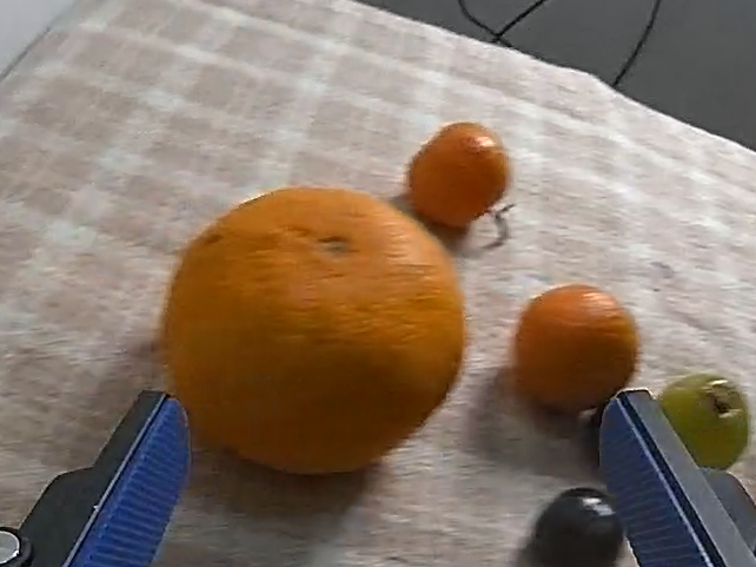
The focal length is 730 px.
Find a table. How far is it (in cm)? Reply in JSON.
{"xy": [21, 184], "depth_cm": 21.5}
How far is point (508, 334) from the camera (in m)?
0.233
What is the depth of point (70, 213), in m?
0.212
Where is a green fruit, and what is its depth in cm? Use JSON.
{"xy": [704, 422], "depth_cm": 19.7}
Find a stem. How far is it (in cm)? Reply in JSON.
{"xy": [503, 224], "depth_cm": 27.3}
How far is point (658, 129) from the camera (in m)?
0.369
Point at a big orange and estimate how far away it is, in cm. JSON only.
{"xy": [312, 331], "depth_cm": 14.8}
